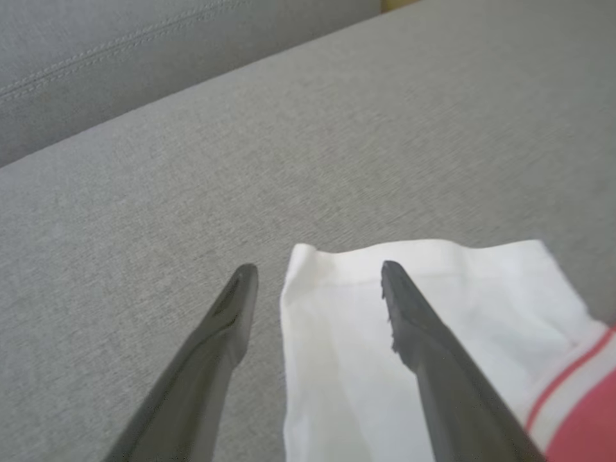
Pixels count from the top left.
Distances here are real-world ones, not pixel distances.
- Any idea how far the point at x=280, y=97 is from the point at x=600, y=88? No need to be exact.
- 225 millimetres
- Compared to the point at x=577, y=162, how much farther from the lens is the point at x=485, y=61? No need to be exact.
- 43 millimetres
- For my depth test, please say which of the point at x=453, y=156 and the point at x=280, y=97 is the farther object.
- the point at x=280, y=97
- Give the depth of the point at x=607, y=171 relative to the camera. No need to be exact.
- 176 millimetres
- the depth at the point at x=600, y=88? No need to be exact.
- 210 millimetres
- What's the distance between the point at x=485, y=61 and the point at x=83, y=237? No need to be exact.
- 278 millimetres
